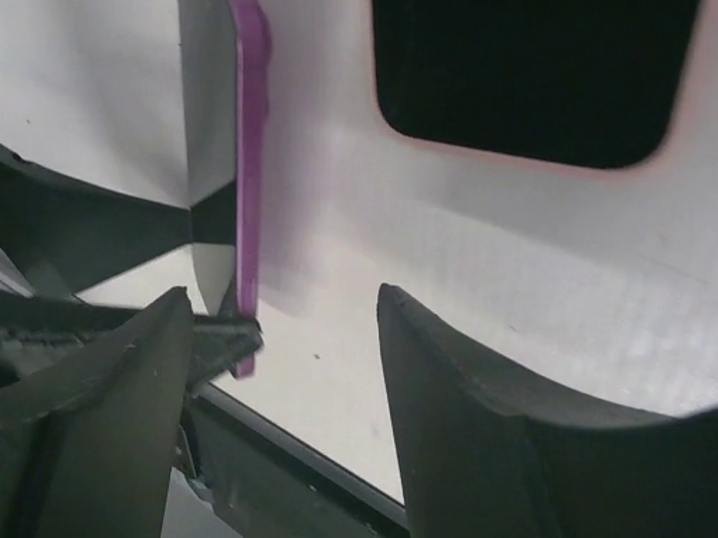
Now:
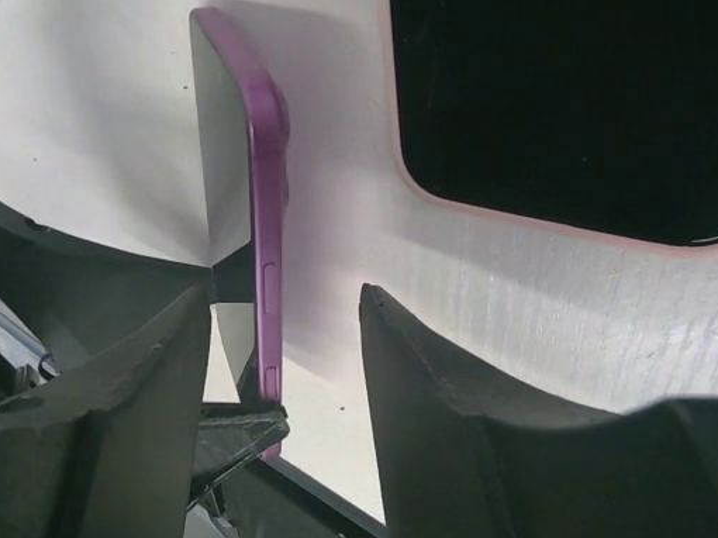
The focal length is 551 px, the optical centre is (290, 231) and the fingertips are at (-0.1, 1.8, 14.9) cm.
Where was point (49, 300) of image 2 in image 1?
[31, 235]
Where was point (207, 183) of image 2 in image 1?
[188, 123]
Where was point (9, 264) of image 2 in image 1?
out of view
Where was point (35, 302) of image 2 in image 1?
[18, 236]
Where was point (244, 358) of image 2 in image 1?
[219, 291]
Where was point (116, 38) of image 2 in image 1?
out of view
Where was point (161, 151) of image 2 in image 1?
[143, 94]
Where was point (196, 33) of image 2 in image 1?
out of view
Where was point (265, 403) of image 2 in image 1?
[241, 315]
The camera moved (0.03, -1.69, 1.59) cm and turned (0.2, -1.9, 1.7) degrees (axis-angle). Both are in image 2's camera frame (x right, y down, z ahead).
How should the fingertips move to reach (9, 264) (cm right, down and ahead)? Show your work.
Same point in image 1: out of view, so can't triangulate
Depth by eye ≈ 19.6 cm
Right of the camera = (x − centre x) × depth ÷ focal length = (9 − 290) × 19.6 ÷ 551 = -10.0 cm
Down from the camera = (y − centre y) × depth ÷ focal length = (264 − 231) × 19.6 ÷ 551 = 1.2 cm
From the fingertips = (right, down, depth) − fingertips = (-10.0, 1.2, 19.6) − (-0.1, 1.8, 14.9) = (-9.9, -0.6, 4.7) cm
Would the fingertips close on that exact spot? no
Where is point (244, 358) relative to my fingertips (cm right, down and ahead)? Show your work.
Same point in image 1: (219, 291)
Lens distortion: small
With the camera's turn undone = (219, 291) rotated by (-0.2, 1.9, -1.7) degrees = (239, 295)
Disparity in y = 295 − 358 = -63 px
Pixels from centre = 295 − 231 = 64 px
Depth = (focal length × move down − pixels from centre × move ahead) ÷ disparity = (551 × (-1.69) − 64 × 1.59) ÷ (-63) = (-931.19 − 101.76) ÷ (-63) = -1032.95 ÷ (-63) = 16.4 cm
Right of the camera = (x − centre x) × depth ÷ focal length = (244 − 290) × 16.4 ÷ 551 = -1.4 cm
Down from the camera = (y − centre y) × depth ÷ focal length = (358 − 231) × 16.4 ÷ 551 = 3.8 cm
From the fingertips = (right, down, depth) − fingertips = (-1.4, 3.8, 16.4) − (-0.1, 1.8, 14.9) = (-1.3, 2.0, 1.5) cm
Would the fingertips close on that exact spot? no
